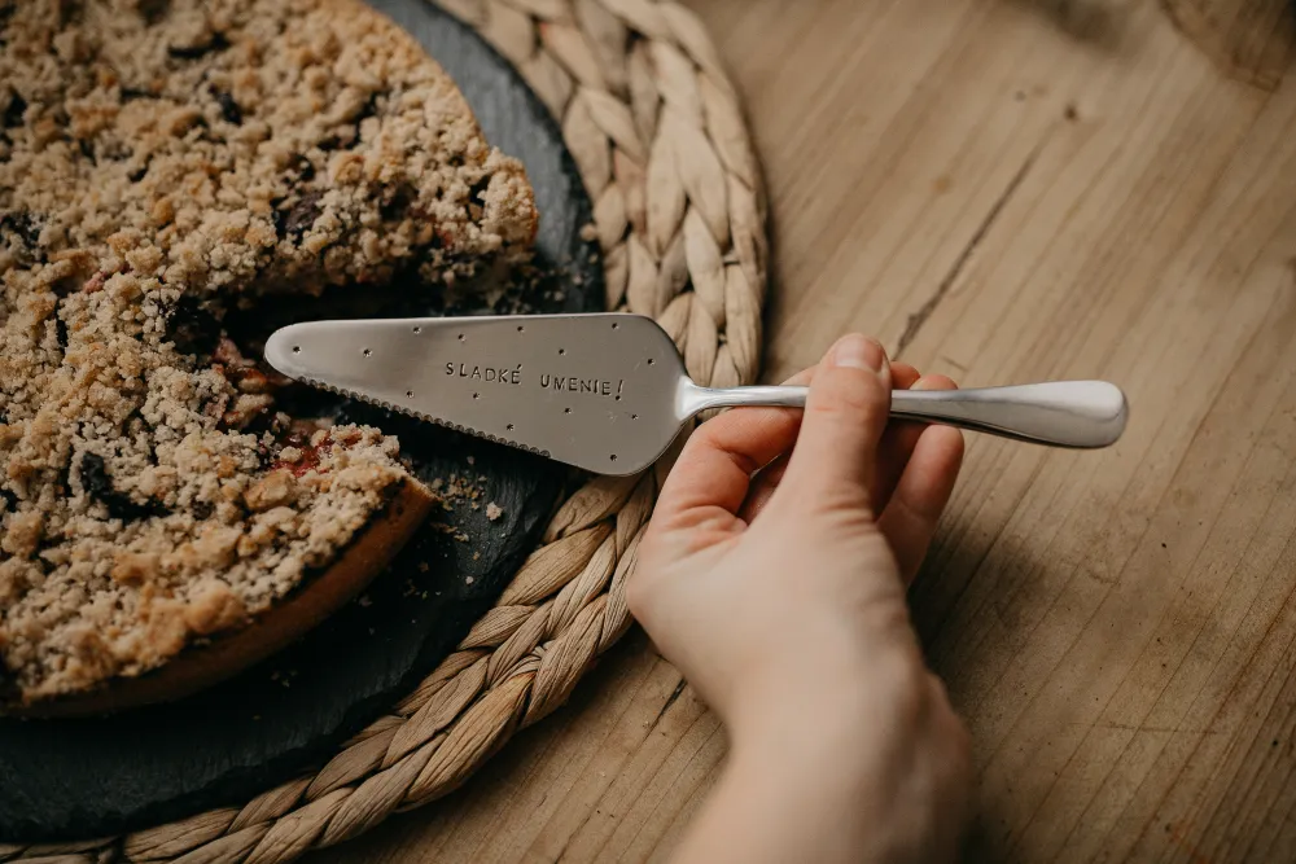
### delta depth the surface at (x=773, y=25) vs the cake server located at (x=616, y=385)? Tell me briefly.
Something like 78 millimetres.

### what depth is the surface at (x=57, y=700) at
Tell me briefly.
322 millimetres or so.

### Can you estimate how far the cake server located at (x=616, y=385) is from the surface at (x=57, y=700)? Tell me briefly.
Close to 169 millimetres.

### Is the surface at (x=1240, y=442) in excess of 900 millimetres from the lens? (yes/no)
No.

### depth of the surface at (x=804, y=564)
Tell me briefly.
Estimated at 296 millimetres.

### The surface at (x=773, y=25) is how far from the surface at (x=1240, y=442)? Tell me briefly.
207 millimetres or so.

